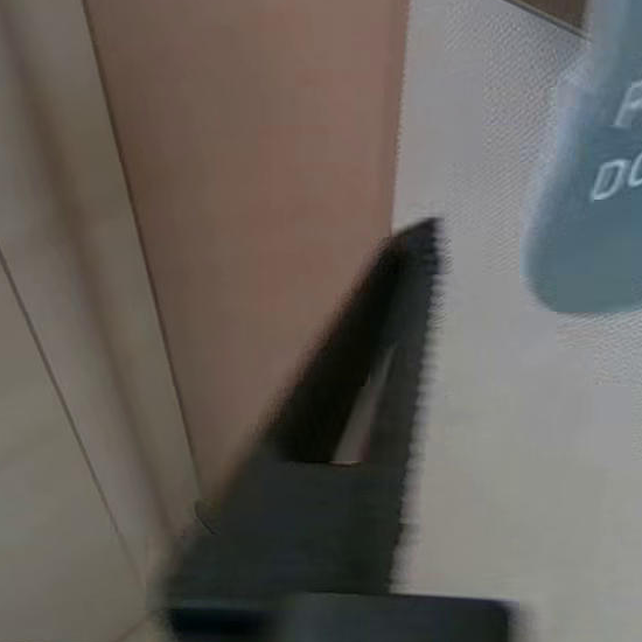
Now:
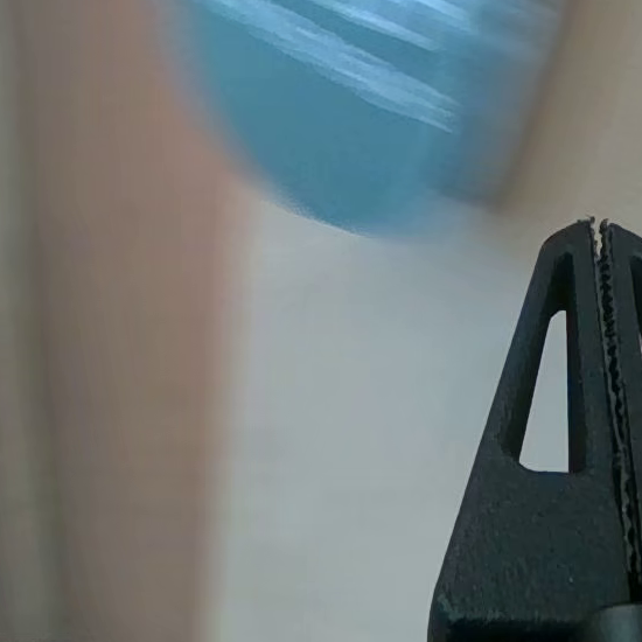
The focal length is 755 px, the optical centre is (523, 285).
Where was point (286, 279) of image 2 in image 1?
[464, 168]
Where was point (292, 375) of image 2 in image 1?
[471, 260]
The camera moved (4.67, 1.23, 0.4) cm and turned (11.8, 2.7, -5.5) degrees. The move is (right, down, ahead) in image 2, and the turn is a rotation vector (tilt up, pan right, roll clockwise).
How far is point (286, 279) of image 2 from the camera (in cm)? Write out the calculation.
In image 1: (464, 168)
Lens distortion: small
Without the rotation = (464, 168) rotated by (-11.8, -2.7, 5.5) degrees = (433, 317)
Parallax in x = 433 - 286 = 147 px
Pixels from centre = 433 - 523 = -90 px
Depth = (focal length * move right - pixels from centre * move ahead) / parallax = (755 * 4.67 - (-90) * 0.4) / 147 = (3525.85 - (-36)) / 147 = 3561.85 / 147 = 24.2 cm
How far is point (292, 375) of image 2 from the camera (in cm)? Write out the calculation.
In image 1: (471, 260)
Lens distortion: small
Without the rotation = (471, 260) rotated by (-11.8, -2.7, 5.5) degrees = (429, 410)
Parallax in x = 429 - 292 = 137 px
Pixels from centre = 429 - 523 = -94 px
Depth = (focal length * move right - pixels from centre * move ahead) / parallax = (755 * 4.67 - (-94) * 0.4) / 137 = (3525.85 - (-37.6)) / 137 = 3563.45 / 137 = 26.0 cm
